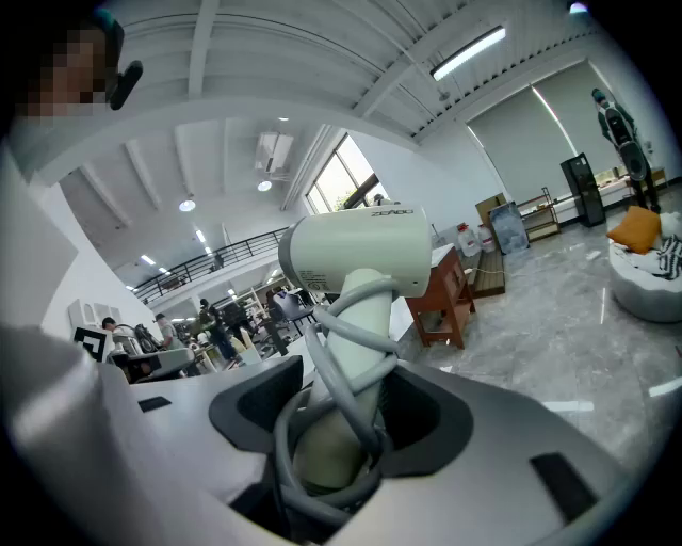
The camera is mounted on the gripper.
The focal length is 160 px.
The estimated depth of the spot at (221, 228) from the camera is 198.3 in.
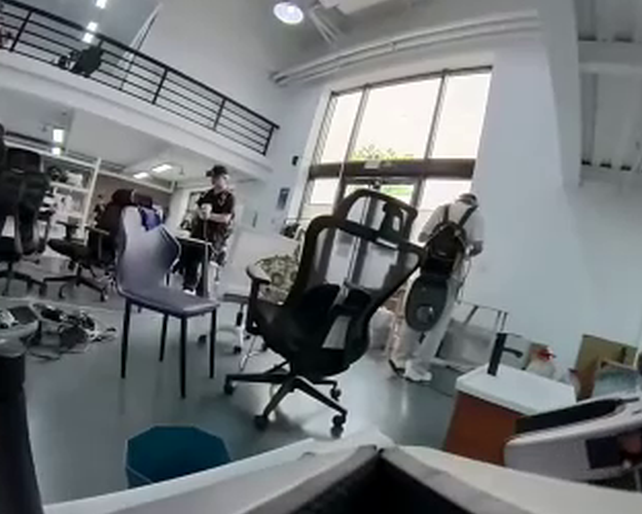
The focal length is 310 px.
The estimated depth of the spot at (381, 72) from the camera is 211.2 in.
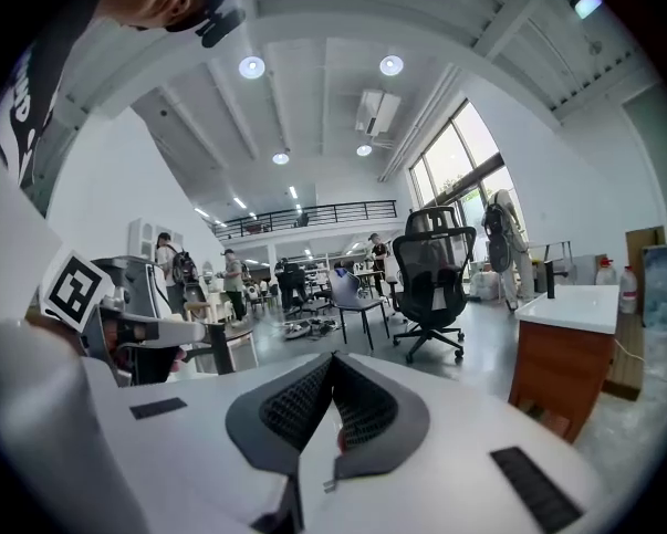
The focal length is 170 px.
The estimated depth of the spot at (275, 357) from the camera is 60.6 in.
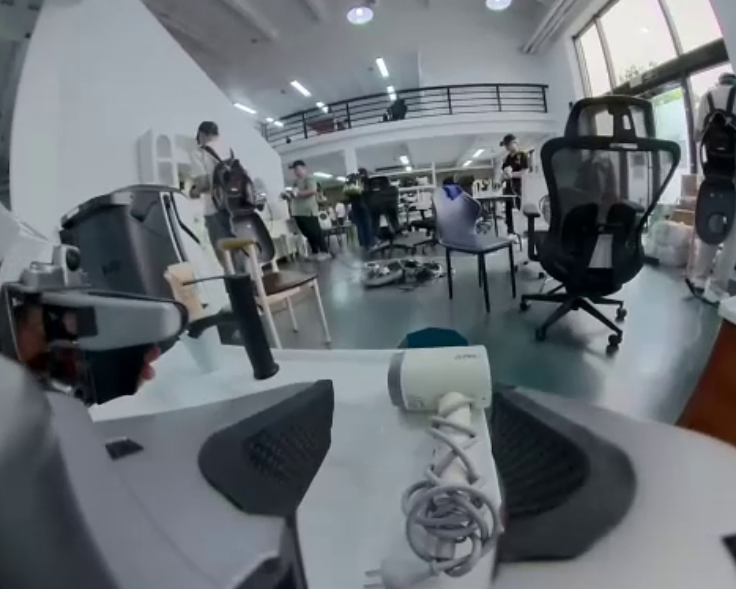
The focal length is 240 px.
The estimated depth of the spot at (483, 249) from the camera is 49.6 in.
